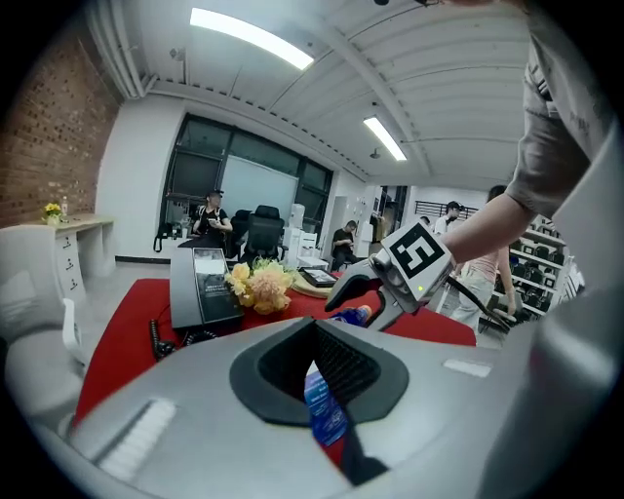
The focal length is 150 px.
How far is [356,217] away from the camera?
12.491 feet

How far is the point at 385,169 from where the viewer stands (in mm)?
3531

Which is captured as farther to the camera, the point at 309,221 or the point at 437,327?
the point at 309,221

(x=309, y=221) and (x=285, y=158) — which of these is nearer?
(x=285, y=158)

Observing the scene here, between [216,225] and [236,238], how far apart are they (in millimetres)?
526

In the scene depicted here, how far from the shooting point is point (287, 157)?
311.3 cm

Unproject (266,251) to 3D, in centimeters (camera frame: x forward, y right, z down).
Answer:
(214.2, -65.7, 9.8)

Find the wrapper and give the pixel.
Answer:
[327,415]

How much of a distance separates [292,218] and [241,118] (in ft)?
6.83

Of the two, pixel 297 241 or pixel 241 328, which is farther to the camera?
pixel 297 241

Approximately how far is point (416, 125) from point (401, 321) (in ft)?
9.26

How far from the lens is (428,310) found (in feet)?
1.39

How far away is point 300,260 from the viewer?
2.36 meters

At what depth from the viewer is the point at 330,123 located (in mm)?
2226

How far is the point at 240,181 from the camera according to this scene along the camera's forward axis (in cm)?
260.2

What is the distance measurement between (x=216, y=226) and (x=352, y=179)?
380.1 cm

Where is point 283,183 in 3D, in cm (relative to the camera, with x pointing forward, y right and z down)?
(318.5, -62.6, -141.2)

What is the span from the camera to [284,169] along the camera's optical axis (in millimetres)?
3162
